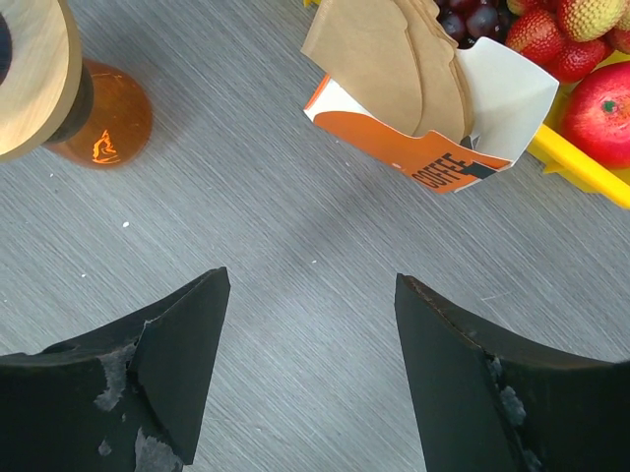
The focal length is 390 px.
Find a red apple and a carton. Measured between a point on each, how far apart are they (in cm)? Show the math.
Red apple: pixel (596, 120), depth ≈ 27.3 cm
Carton: pixel (513, 92), depth ≈ 23.5 cm
Difference across the image ≈ 7.9 cm
Depth difference = 27.3 - 23.5 = 3.8 cm
Distance = √(difference across the image² + depth difference²) = √(7.9² + 3.8²) = 8.8 cm
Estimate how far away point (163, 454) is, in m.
0.091
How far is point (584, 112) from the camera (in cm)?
27.7
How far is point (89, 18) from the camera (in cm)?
33.7
